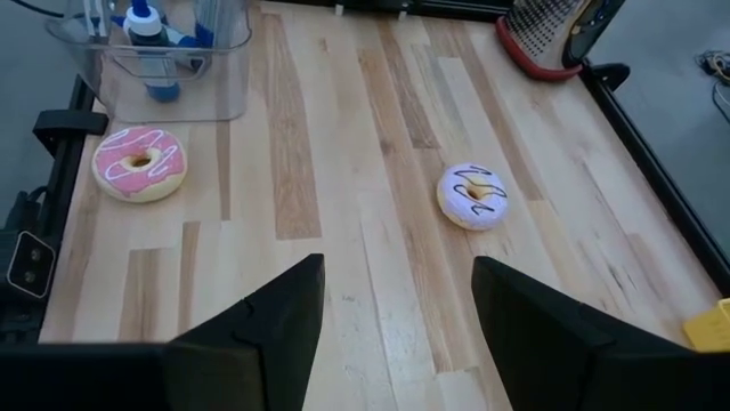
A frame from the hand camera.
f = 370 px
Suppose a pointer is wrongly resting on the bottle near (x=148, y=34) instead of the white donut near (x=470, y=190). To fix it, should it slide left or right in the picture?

right

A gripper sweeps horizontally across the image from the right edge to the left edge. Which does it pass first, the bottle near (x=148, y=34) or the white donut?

the white donut

